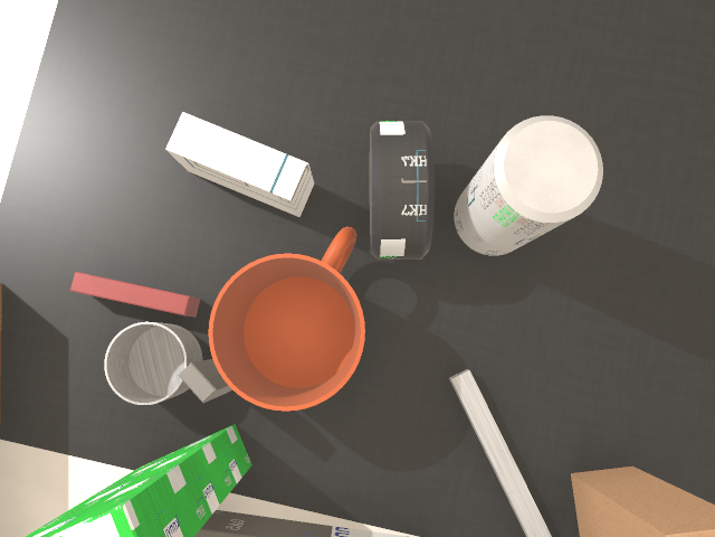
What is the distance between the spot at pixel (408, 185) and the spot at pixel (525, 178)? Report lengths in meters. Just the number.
0.072
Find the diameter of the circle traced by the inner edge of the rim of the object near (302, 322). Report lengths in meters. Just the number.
0.082
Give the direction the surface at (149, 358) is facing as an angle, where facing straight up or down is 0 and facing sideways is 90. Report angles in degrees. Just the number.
0
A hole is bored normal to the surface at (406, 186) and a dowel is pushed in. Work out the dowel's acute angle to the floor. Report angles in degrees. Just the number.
81
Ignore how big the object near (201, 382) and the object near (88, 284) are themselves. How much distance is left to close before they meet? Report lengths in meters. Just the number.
0.032
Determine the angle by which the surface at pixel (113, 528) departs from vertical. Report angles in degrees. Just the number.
90
